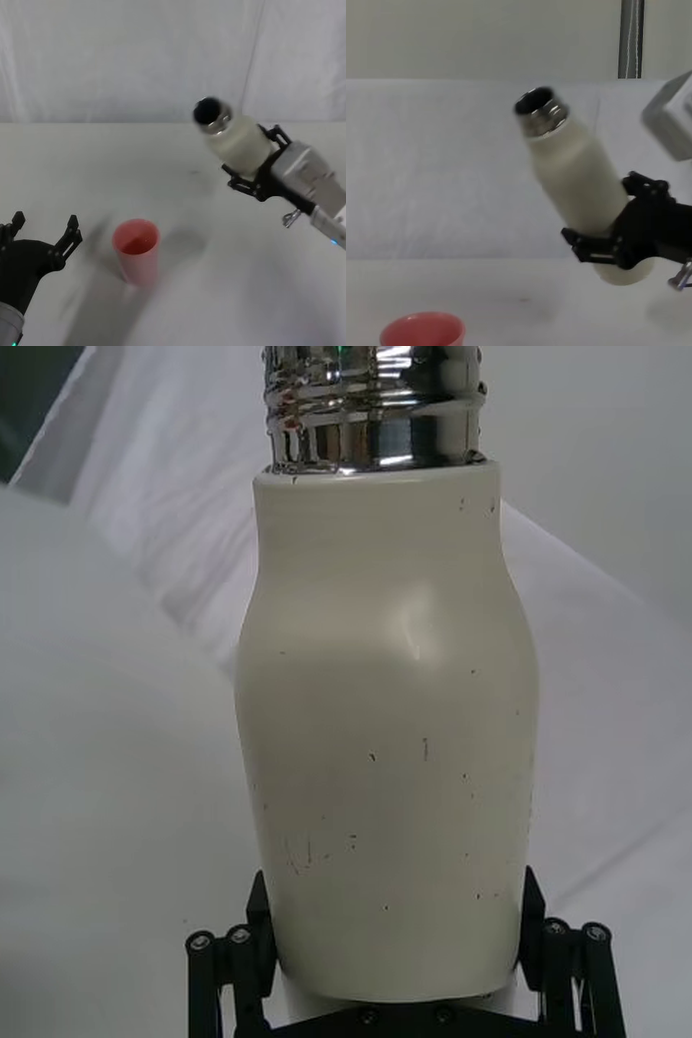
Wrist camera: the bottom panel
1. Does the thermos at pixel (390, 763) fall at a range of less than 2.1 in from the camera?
no
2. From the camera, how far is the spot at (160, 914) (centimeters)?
31.8 cm or so.
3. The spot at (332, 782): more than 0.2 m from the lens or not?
no
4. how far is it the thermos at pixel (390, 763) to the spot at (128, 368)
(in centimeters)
Approximately 88.6 cm.
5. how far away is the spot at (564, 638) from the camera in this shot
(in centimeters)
The spot at (564, 638) sits about 48.2 cm away.
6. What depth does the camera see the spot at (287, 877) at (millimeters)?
It's 135 mm away.
